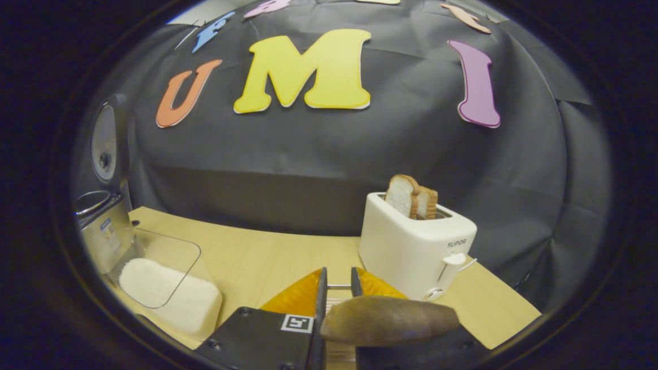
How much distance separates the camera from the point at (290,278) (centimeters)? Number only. 28.5
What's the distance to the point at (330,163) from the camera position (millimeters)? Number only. 391
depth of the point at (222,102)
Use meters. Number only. 0.410
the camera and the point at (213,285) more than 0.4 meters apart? No.
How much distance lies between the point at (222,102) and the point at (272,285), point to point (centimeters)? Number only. 52.4
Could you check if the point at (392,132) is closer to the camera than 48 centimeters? Yes.
